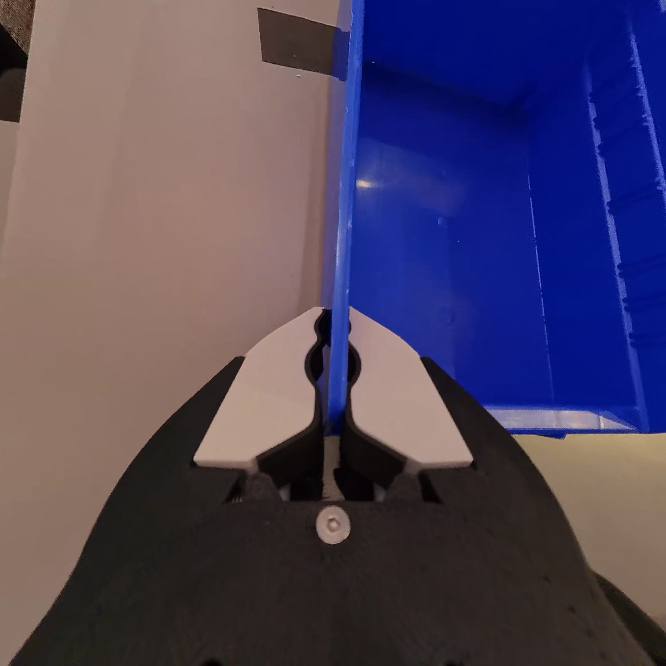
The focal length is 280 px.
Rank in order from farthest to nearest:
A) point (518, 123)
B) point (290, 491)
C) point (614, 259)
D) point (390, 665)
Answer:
point (518, 123) → point (614, 259) → point (290, 491) → point (390, 665)

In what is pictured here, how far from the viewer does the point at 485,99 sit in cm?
25.1

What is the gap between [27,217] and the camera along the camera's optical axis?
16.2cm

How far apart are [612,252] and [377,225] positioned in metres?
0.160

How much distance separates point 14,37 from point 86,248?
1784 mm

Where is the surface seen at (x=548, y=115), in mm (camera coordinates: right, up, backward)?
(183, 185, -238)

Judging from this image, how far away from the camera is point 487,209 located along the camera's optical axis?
0.767ft

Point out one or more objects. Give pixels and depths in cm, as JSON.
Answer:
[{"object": "smooth pale table", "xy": [144, 215], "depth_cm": 17.8}, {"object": "empty blue box", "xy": [344, 180], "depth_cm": 10.1}]

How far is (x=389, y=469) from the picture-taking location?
6.6 cm

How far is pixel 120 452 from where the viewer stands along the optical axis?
0.157m

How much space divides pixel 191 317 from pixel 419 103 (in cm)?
25.1

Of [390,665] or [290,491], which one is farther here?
[290,491]

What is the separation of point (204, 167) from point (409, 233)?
152 millimetres

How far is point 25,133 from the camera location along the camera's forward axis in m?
0.169

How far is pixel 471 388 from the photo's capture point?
205 mm

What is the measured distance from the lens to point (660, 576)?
22.4cm

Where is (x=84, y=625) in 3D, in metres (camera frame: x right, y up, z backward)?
(-0.034, -0.040, -0.039)

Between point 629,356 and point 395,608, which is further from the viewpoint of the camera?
point 629,356
